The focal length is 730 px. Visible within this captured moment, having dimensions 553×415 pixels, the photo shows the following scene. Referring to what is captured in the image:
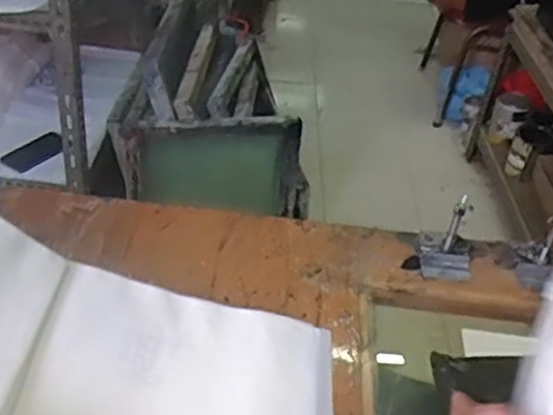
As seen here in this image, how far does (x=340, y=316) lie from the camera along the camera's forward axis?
2.684ft

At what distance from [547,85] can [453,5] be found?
511 mm

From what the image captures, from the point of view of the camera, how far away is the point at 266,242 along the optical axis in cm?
90.1

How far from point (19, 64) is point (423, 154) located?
128.2cm

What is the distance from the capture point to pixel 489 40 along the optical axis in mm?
2325

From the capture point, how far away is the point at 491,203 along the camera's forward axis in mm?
2330

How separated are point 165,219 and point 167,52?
0.815 m

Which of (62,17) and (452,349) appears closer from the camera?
(452,349)

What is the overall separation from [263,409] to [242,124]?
99.9cm

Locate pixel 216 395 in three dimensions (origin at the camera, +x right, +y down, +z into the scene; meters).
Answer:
(-0.059, 0.182, 0.704)

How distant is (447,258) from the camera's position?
0.898 meters

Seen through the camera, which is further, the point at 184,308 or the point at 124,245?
the point at 124,245

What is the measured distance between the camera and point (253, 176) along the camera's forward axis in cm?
166.2

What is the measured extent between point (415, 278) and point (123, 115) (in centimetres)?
104.5

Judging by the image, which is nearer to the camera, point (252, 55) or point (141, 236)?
point (141, 236)

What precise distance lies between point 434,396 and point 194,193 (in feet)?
3.143

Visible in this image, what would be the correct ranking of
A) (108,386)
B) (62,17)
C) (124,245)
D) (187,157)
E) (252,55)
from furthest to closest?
(252,55) > (187,157) > (62,17) > (124,245) > (108,386)

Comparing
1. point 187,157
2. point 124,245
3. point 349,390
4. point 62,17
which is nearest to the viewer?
point 349,390

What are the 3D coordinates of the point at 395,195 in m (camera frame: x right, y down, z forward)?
(0.360, -0.036, 2.220)

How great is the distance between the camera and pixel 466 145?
243.6 cm

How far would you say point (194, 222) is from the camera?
0.902 metres

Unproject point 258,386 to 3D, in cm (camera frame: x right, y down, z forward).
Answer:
(-1.8, 17.8, 72.4)

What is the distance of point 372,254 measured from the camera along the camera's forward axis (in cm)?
90.3
